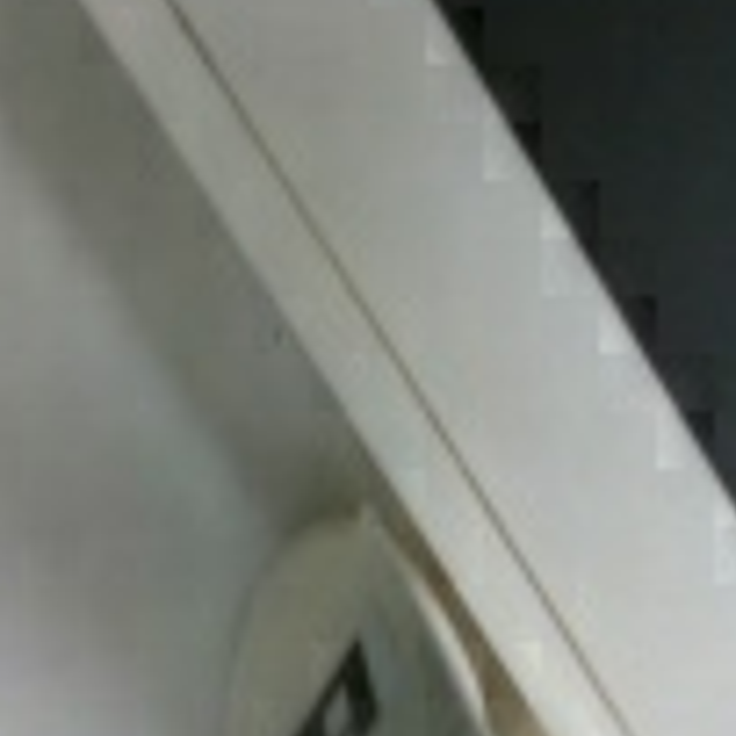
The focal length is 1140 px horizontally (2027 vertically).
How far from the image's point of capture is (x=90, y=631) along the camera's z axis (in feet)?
0.519

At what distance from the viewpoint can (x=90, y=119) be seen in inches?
6.11

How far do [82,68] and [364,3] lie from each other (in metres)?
0.045

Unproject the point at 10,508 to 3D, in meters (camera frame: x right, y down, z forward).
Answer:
(-0.049, 0.011, 0.156)

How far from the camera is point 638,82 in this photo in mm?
166

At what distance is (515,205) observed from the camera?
0.440 ft

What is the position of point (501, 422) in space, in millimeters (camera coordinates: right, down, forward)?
(16, 4, 135)

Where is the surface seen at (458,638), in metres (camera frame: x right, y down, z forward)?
(0.011, 0.019, 0.139)

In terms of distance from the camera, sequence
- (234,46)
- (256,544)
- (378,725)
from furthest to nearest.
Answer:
(256,544), (234,46), (378,725)

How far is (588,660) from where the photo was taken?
0.138m

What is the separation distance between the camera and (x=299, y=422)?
160 millimetres

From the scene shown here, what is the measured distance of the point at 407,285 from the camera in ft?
0.438

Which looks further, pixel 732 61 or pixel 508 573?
pixel 732 61

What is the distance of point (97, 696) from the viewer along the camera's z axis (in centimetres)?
15.9

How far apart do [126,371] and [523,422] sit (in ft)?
0.184

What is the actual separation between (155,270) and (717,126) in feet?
0.269

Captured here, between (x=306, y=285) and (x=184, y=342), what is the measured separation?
3.1 centimetres

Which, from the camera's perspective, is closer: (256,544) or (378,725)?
(378,725)

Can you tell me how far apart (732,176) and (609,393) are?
4.4 cm

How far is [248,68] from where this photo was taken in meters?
0.131

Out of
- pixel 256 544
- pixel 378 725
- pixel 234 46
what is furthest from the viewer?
pixel 256 544

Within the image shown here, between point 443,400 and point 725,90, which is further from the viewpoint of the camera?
point 725,90
